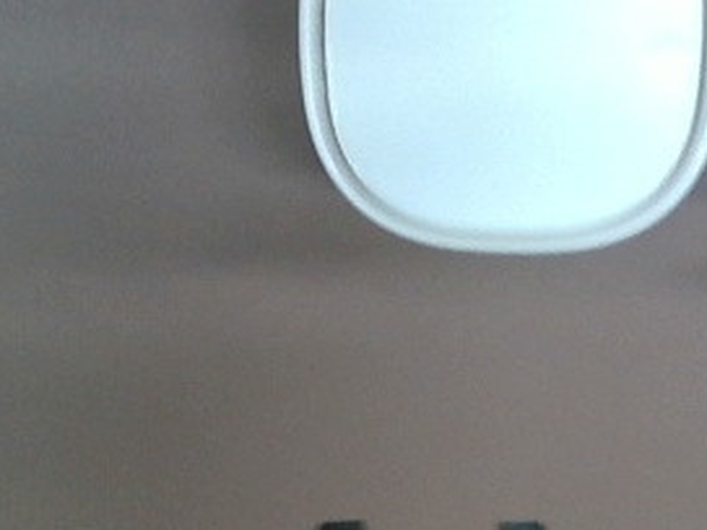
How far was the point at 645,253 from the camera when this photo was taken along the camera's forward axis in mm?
449

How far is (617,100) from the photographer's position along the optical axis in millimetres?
297

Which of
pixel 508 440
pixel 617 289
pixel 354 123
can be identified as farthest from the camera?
pixel 508 440

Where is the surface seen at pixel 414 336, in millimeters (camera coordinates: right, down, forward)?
(30, 34, 479)

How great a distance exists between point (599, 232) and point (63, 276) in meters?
0.28

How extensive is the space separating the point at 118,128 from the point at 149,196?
33 mm

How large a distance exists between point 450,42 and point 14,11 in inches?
9.54

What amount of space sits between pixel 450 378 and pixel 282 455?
94mm

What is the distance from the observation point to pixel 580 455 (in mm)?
486

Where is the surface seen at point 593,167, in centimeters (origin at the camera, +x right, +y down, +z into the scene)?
(7.5, -3.0, 30.5)

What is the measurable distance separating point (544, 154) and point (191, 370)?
253 mm

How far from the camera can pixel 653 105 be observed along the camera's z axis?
11.67 inches

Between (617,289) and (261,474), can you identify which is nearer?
(617,289)

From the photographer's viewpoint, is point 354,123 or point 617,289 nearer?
point 354,123

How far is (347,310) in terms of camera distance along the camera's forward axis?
480mm

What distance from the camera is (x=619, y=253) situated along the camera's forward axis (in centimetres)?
45.1

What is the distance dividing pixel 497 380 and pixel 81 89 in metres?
0.23

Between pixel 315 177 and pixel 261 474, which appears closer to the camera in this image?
pixel 315 177

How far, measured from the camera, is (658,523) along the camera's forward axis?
49.1cm

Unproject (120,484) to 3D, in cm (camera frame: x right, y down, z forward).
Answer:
(-11.3, 10.9, 52.7)

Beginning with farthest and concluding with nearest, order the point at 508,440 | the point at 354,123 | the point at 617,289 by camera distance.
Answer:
the point at 508,440, the point at 617,289, the point at 354,123

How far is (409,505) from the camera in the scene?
50.7cm

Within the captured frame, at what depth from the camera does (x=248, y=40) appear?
44.7cm
